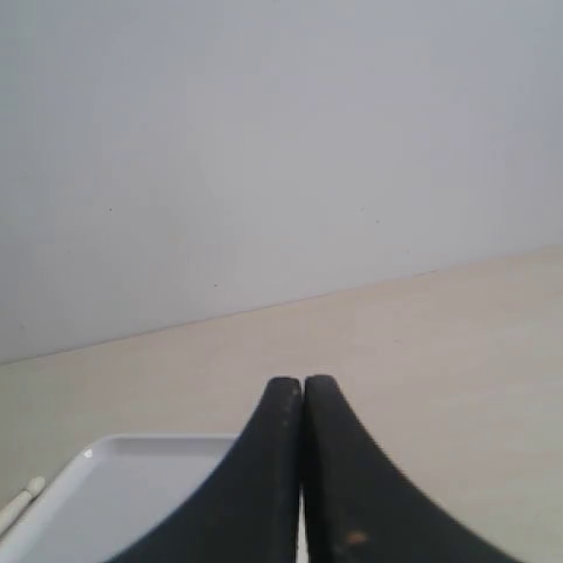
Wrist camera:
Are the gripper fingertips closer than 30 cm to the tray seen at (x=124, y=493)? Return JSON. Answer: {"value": false}
